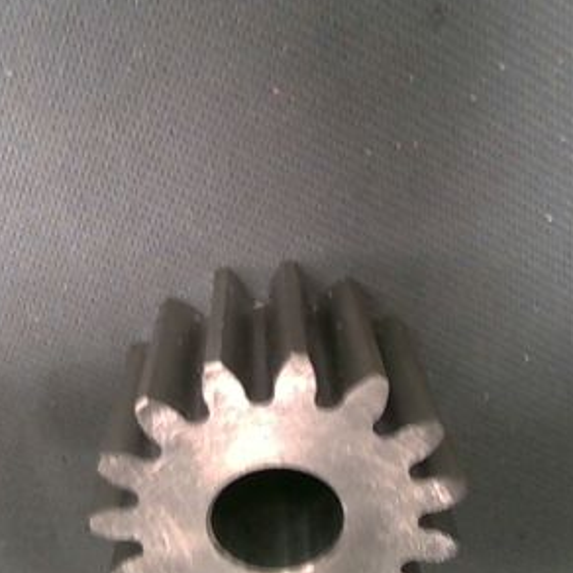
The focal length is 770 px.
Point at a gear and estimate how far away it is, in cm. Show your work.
Location: (279, 462)
Opposite edges: (112, 435), (462, 487)
Apparent size = √((462 − 112)² + (487 − 435)²) = 354 px
Real size ≈ 3.9 cm
Distance from the camera = focal length × real size / apparent size = 770 × 3.9 / 354 = 8.5 cm
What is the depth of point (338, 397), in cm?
8.1
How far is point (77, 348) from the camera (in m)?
0.106
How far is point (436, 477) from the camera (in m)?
0.083
